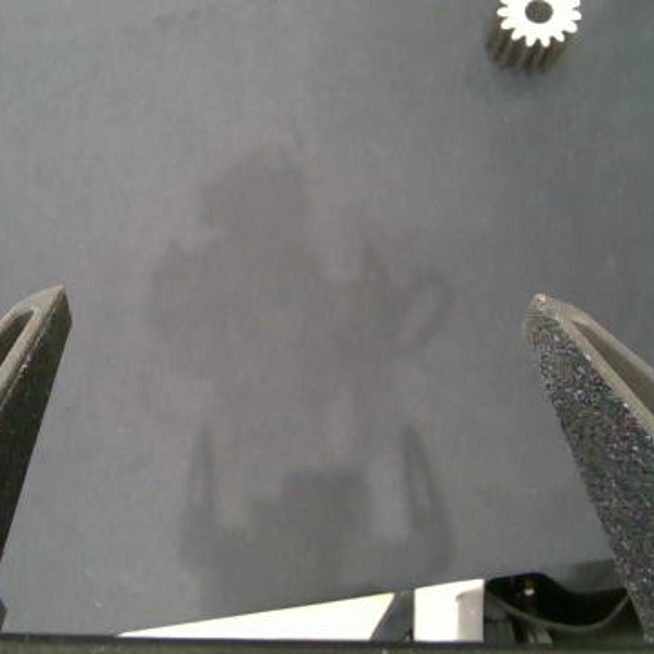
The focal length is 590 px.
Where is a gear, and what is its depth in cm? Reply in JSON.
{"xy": [533, 28], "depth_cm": 31.3}
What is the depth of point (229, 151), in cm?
34.9
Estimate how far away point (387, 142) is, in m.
0.340
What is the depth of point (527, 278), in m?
0.316
